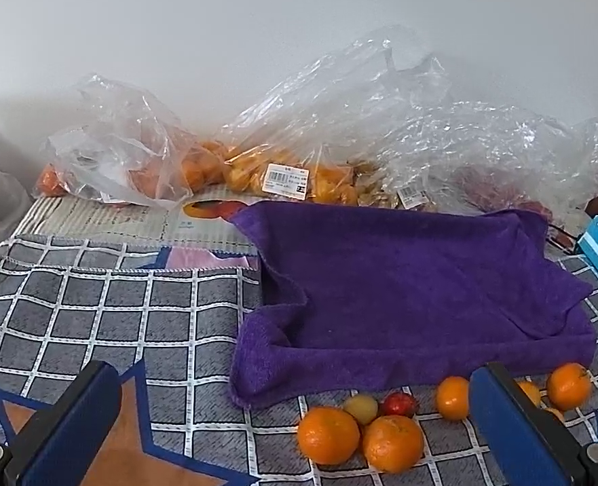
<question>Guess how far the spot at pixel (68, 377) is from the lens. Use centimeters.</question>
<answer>~26.9 centimeters</answer>
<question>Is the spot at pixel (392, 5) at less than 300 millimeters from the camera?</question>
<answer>no</answer>
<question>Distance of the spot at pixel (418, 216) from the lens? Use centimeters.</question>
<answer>~46.8 centimeters</answer>
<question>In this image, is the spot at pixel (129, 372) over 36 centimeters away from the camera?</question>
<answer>no</answer>
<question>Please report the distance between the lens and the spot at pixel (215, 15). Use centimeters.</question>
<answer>~48.1 centimeters</answer>
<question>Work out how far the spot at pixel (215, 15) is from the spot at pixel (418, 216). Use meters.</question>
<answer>~0.365 meters</answer>
